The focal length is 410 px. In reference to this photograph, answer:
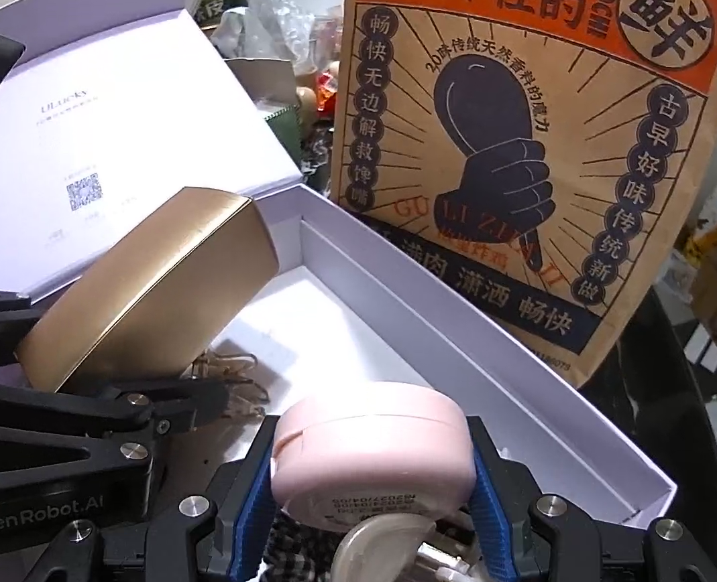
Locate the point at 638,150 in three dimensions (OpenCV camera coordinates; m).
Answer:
(0.096, -0.051, 0.114)

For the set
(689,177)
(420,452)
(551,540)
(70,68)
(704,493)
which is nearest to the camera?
(551,540)

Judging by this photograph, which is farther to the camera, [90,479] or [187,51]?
[187,51]

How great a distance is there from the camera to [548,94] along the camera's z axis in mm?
124

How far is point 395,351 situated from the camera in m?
0.199

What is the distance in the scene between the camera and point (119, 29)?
0.235 m

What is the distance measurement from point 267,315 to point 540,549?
0.180 metres

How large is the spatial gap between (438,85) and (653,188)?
9.0 cm

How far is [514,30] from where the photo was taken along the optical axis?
4.60 inches

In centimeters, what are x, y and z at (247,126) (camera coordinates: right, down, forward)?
(-6.4, -9.6, 21.9)

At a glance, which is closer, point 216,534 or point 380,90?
point 216,534

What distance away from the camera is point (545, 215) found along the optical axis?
148mm

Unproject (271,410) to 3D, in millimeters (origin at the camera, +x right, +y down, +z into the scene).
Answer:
(-39, 53, 176)

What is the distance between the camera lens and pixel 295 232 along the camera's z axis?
0.759ft

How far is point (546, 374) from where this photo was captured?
0.127 m

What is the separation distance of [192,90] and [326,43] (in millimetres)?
221

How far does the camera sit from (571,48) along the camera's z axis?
10.9 cm

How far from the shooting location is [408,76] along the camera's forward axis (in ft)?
0.494

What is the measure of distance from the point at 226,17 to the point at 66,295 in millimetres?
299

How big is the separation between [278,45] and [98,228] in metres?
0.251

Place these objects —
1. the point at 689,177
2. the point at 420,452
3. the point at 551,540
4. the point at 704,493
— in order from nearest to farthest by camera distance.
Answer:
1. the point at 551,540
2. the point at 420,452
3. the point at 689,177
4. the point at 704,493

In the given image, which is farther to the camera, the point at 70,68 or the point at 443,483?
the point at 70,68

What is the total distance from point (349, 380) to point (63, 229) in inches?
6.34
